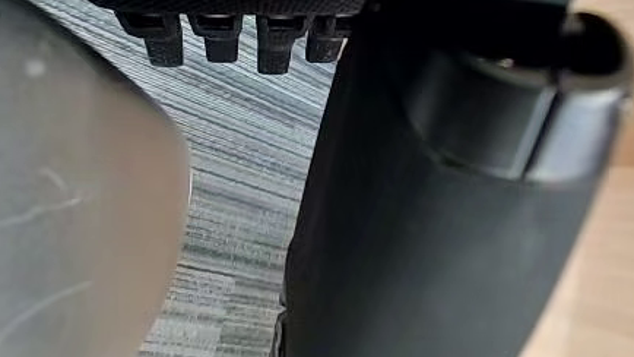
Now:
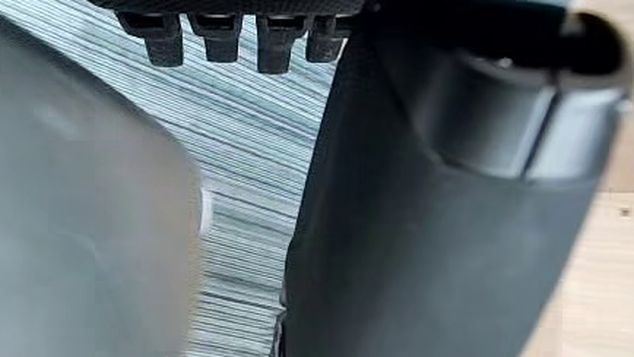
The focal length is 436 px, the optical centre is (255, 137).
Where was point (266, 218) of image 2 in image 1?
[269, 201]
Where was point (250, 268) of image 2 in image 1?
[249, 247]
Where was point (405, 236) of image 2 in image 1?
on the gripper
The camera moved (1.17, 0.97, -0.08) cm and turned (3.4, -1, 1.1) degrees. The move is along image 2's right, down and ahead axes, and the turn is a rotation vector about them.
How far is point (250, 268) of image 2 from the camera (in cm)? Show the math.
Match in image 1: (249, 247)
Lens distortion: small
With the camera's turn undone = (249, 247) rotated by (-3.4, 1, -1.1) degrees = (259, 275)
Disparity in x = 259 - 250 = 9 px, too small to triangulate
Depth: about 55.5 cm
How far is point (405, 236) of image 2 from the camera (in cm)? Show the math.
Match in image 1: it moves with the camera, so can't triangulate
Depth: about 4.8 cm
